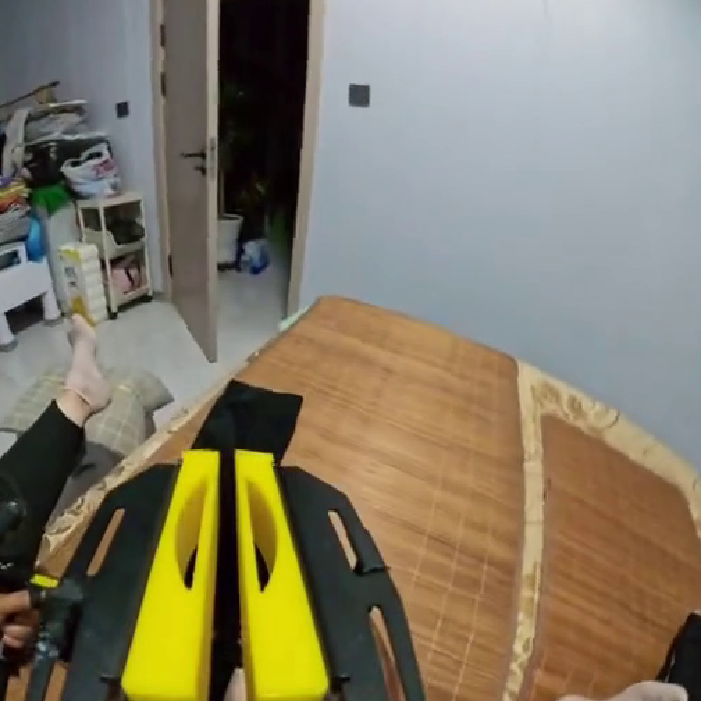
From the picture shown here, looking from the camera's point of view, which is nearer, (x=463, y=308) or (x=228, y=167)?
(x=463, y=308)

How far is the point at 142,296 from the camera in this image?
2567 mm

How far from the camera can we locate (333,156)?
78.78 inches

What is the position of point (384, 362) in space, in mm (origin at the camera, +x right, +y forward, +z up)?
(105, 1242, -34)

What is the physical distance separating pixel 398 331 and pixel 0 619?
138.6 centimetres

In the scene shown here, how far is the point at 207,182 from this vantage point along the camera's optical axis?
1655 millimetres

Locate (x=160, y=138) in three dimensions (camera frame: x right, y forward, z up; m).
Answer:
(-1.047, 2.160, 1.407)

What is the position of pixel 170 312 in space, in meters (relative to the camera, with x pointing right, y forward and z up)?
(-1.206, 2.533, 0.312)

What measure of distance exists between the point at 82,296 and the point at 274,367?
1850 mm

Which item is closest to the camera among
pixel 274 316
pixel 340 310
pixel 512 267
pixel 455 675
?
pixel 455 675

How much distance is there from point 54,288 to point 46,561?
237.8 centimetres

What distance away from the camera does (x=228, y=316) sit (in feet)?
8.779

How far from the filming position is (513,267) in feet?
6.522

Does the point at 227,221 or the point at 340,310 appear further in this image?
the point at 227,221

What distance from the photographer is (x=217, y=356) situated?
7.136 ft

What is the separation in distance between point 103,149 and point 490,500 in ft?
9.190

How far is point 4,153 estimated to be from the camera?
1.850 m

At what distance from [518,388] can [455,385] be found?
27.1cm

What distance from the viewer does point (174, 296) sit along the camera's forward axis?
101.86 inches

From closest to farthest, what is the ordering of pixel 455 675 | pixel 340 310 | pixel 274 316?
pixel 455 675 < pixel 340 310 < pixel 274 316

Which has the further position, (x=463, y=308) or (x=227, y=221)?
(x=227, y=221)

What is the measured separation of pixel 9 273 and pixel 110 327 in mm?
750

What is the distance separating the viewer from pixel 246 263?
3.450 m
